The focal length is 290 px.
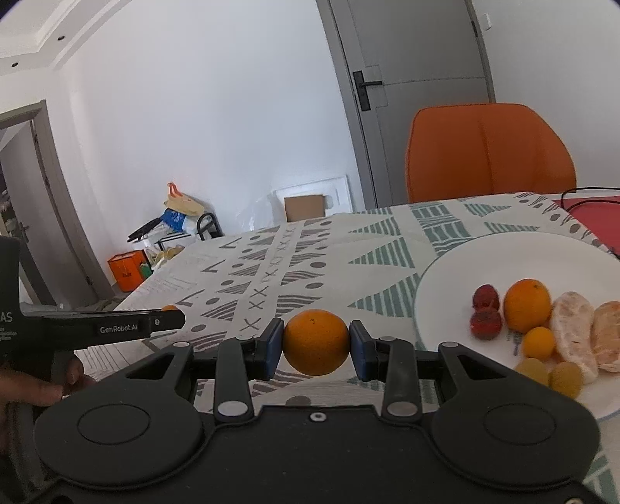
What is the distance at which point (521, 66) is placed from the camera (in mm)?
855

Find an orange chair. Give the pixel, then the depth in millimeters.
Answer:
(488, 151), 625 millimeters

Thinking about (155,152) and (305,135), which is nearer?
(305,135)

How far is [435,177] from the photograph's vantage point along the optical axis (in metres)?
0.619

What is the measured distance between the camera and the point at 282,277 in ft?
1.133

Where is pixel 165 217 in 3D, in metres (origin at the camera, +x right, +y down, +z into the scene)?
(-1.029, -0.262, 1.739)

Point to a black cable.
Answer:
(587, 188)

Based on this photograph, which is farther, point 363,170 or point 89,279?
point 89,279

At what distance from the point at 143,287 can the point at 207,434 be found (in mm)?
482

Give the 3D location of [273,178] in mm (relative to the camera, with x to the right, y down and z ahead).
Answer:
(-283, -479, 1739)

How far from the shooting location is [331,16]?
119.6 cm

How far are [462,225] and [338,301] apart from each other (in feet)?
0.665

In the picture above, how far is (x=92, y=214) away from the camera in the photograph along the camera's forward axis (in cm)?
201.6

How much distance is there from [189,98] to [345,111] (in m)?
1.017

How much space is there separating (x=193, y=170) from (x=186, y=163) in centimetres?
7.6

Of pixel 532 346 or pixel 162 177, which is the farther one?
pixel 162 177

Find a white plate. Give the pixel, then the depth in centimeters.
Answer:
[465,252], 24.1 centimeters

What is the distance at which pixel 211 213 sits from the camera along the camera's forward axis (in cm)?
189.1

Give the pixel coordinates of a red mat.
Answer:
(596, 217)

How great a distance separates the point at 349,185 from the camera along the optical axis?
1.676m

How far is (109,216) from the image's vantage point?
81.53 inches
